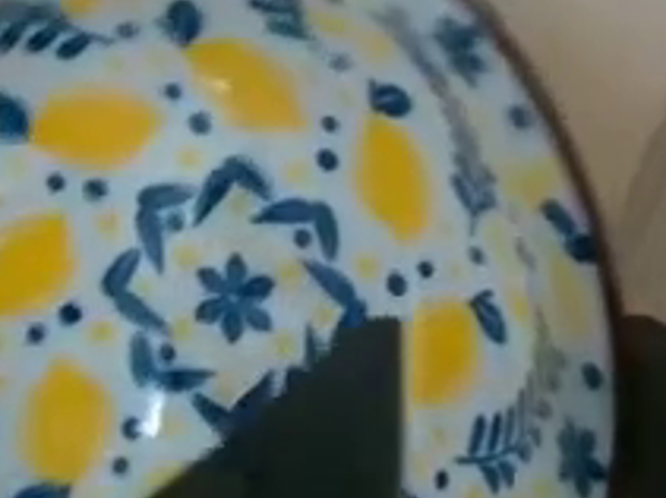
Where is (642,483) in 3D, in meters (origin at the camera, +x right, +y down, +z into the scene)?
(0.029, 0.022, 0.096)

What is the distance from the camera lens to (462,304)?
0.13m

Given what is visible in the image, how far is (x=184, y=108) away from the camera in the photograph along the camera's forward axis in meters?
0.14

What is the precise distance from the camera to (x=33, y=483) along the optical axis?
152mm

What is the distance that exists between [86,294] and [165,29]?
4.2cm

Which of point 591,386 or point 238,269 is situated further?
point 238,269

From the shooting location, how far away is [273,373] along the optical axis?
15.0cm

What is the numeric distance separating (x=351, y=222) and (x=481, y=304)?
0.070ft

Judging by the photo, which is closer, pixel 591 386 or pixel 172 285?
pixel 591 386

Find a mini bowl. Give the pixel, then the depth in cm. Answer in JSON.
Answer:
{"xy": [115, 275], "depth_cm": 15.2}

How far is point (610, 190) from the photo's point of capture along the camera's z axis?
146 millimetres

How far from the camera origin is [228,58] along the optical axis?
0.14 m

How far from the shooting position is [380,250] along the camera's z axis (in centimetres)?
13.7

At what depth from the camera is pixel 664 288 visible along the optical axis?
0.15 m

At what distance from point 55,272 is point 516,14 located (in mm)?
77

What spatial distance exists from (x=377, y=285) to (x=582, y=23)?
0.157ft

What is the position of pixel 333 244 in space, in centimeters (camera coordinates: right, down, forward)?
(0.0, -0.1, 14.1)
